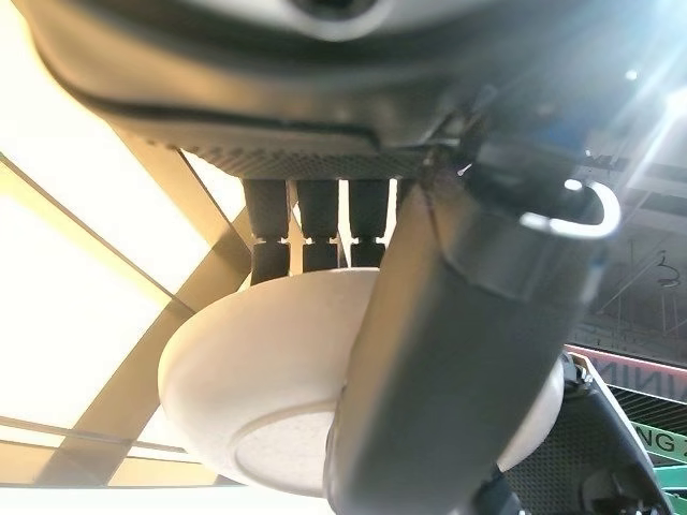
Q: How far from the camera would you say the surface at (x=221, y=407) is? Use m.
A: 0.089
Q: Looking at this photo, what's the depth of the surface at (x=476, y=148)? Use m.
A: 0.056
Q: Report the depth value at the surface at (x=520, y=487). Use m.
A: 0.201
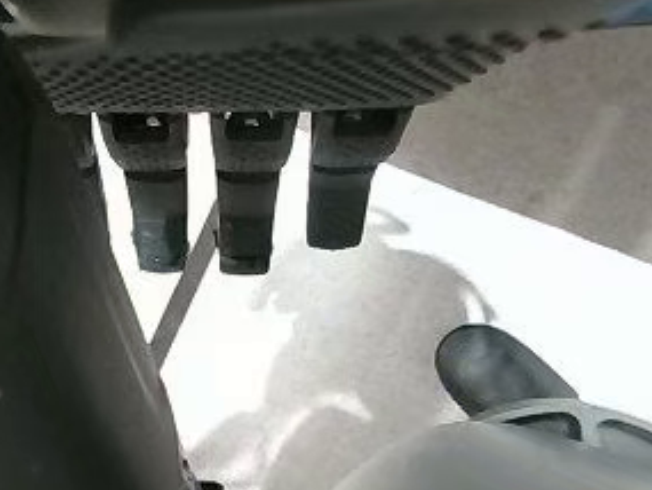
Q: How far from the camera would you say the surface at (x=538, y=204) is? Use m.
A: 0.676
Q: Looking at this photo, what's the depth of the surface at (x=525, y=40)? Use m.
A: 0.080
Q: Report the depth value at the surface at (x=241, y=305). Use m.
A: 0.702
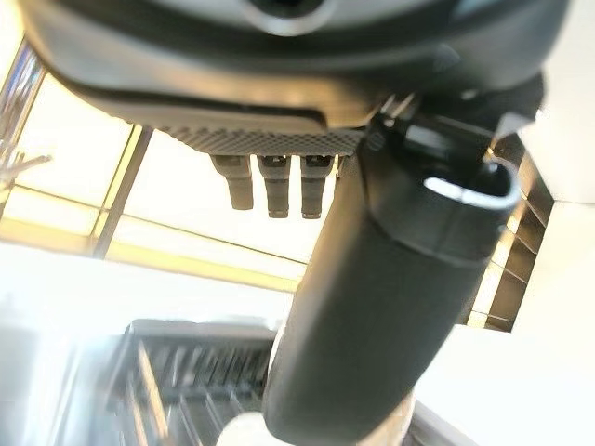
Q: How far from the camera would you say the surface at (x=465, y=52) is? Use m.
A: 0.043
Q: Looking at this photo, what's the depth of the surface at (x=332, y=150)? Use m.
A: 0.076
Q: Report the depth value at the surface at (x=349, y=157). Use m.
A: 0.070
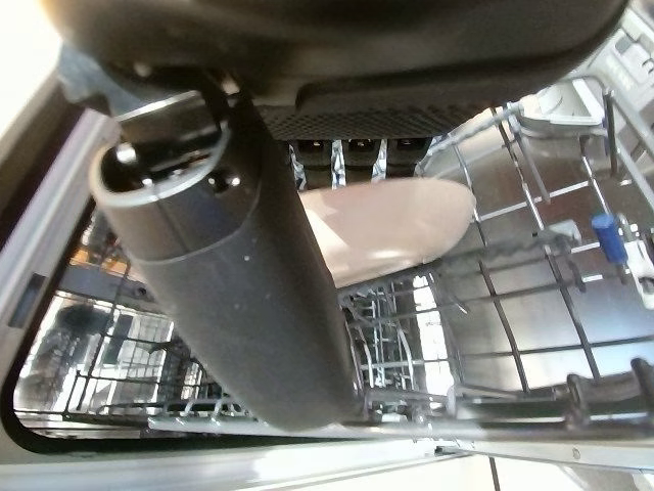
Q: How far from the camera would you say the surface at (x=283, y=416) is? Use m.
A: 0.089
Q: Looking at this photo, what's the depth of the surface at (x=169, y=70)? Use m.
A: 0.048
Q: Report the depth value at the surface at (x=334, y=313). Use m.
A: 0.081
